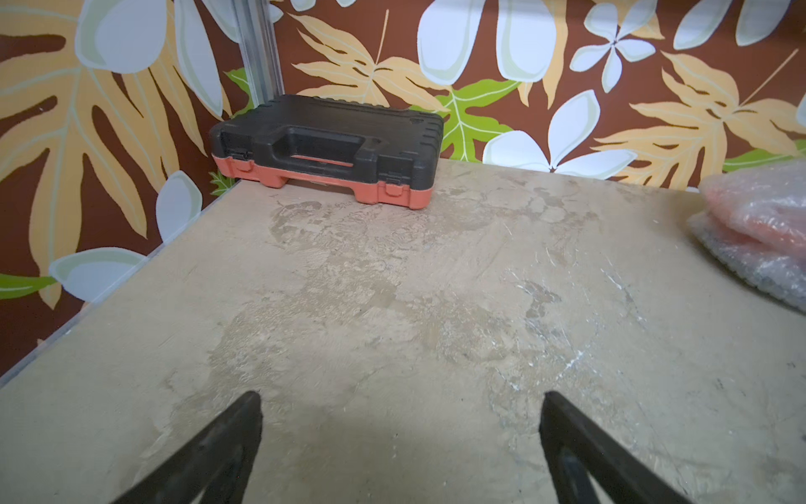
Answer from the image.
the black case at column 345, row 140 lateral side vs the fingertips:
left
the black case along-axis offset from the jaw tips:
29 cm
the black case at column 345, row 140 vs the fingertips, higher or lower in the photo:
higher
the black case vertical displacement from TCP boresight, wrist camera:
4 cm up
